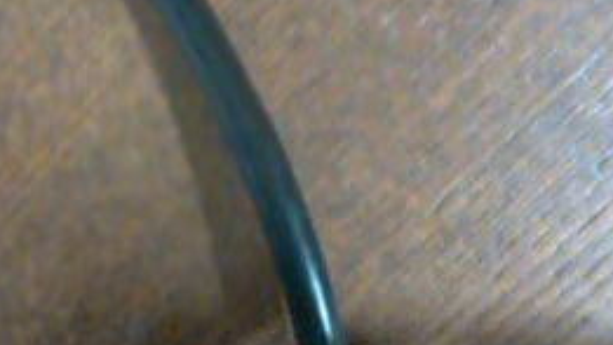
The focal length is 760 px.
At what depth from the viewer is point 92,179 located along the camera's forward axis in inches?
3.95

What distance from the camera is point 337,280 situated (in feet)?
0.332

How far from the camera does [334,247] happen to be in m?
0.101

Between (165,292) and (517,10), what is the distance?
0.057 metres

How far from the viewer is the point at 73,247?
0.333 ft

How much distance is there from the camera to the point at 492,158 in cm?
9.9

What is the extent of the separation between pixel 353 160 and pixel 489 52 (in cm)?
2.1

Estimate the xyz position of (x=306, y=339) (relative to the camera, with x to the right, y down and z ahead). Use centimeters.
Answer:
(0.0, 2.1, 9.9)

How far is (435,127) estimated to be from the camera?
9.9 centimetres

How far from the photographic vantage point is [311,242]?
0.098m

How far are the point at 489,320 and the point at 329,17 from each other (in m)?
0.043

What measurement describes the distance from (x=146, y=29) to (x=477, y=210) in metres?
0.048

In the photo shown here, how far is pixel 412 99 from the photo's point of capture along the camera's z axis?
0.098 metres

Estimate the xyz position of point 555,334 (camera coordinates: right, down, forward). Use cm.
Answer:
(3.1, 2.0, 10.2)

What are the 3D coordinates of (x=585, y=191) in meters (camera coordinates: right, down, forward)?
(0.033, 0.002, 0.099)

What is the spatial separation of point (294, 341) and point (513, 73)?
0.043 metres

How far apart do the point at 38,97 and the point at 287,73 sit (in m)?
0.034

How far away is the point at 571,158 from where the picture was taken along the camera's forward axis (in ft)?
0.324
